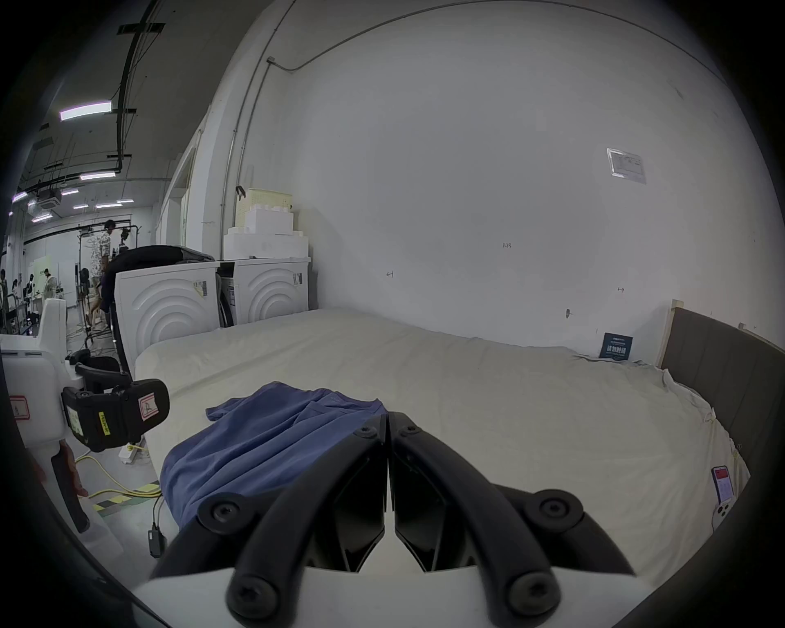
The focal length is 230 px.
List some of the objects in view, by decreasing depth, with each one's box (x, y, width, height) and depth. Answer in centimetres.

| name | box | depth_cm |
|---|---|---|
| white washing machine | [220, 258, 90, 67] | 117.2 |
| white foam box | [245, 207, 49, 27] | 115.5 |
| white foam box | [224, 233, 84, 27] | 111.0 |
| blue shirt | [160, 382, 226, 145] | 34.8 |

